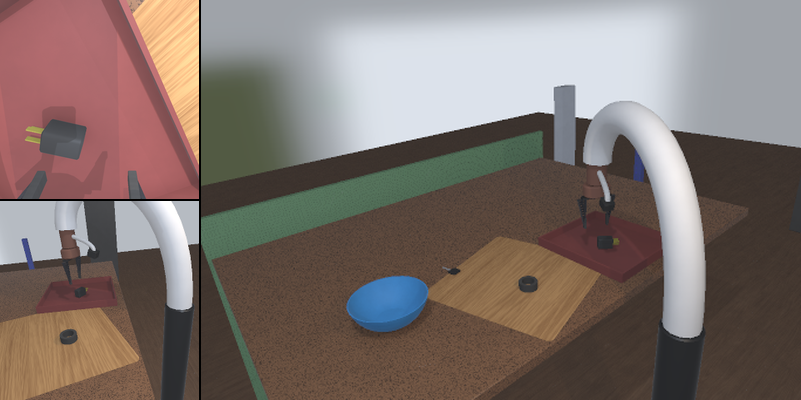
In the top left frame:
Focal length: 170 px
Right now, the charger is 0.059m from the gripper tips.
